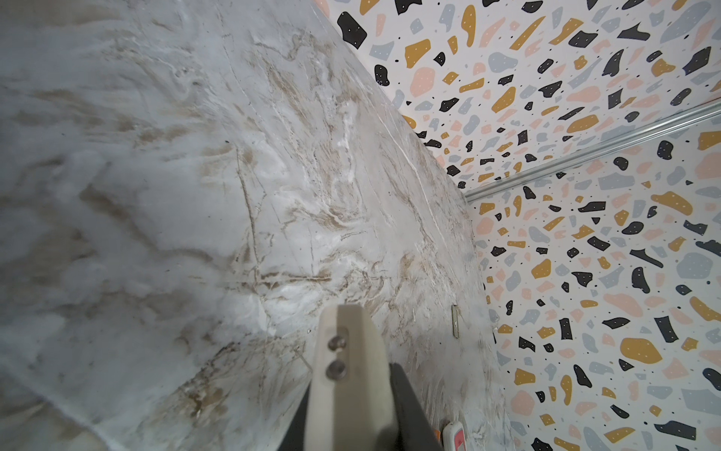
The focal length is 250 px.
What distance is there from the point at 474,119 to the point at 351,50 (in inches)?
14.15

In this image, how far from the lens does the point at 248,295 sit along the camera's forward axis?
7.37 inches

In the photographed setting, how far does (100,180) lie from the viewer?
0.138m

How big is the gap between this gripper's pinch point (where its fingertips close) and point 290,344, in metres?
0.126

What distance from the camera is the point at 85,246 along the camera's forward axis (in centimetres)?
12.8

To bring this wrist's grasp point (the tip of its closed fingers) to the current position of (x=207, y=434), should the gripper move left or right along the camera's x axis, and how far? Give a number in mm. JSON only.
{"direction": "left", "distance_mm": 86}

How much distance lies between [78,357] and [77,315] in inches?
0.71

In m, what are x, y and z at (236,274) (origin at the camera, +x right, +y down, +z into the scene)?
(-0.087, 0.025, 0.183)

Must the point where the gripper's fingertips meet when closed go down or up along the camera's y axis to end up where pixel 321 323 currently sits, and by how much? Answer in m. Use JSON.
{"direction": "up", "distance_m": 0.026}

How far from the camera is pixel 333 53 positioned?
0.375 metres

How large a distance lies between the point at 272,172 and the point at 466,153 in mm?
663

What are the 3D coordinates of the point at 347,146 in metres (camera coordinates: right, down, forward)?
(-0.012, -0.114, 0.342)

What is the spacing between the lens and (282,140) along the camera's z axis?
0.250 m

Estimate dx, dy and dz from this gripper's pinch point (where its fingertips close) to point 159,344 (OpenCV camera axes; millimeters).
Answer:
(-109, 5, 47)

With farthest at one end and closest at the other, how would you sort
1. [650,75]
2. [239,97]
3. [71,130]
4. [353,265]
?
[650,75] > [353,265] > [239,97] > [71,130]

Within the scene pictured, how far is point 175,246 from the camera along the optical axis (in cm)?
15.8

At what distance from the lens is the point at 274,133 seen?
0.802ft

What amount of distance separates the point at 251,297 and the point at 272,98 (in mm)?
184

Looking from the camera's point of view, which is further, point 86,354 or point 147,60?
point 147,60

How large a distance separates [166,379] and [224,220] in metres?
0.097

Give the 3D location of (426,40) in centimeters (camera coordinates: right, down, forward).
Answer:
(12.9, -33.6, 46.2)

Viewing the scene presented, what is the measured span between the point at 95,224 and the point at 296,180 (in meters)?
0.151

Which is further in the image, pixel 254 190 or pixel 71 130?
pixel 254 190

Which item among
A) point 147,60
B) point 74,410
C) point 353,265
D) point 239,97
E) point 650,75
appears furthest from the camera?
point 650,75

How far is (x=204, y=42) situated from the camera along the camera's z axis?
0.208 metres

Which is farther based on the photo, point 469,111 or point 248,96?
point 469,111

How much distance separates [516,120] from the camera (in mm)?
631
